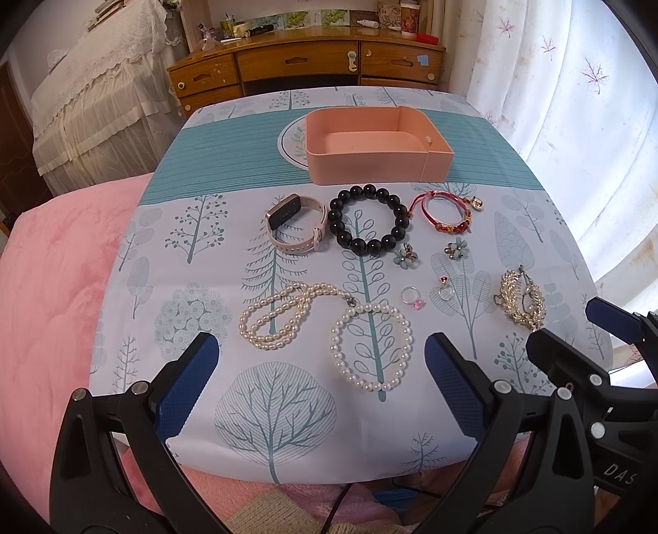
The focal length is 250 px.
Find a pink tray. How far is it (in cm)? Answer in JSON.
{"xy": [353, 145], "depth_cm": 34.5}
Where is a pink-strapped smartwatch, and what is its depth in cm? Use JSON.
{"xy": [291, 204], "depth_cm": 26.2}
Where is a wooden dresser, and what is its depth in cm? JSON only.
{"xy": [318, 56], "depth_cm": 75.5}
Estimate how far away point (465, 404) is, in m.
0.07
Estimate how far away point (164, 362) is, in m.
0.20
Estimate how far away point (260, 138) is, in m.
0.38
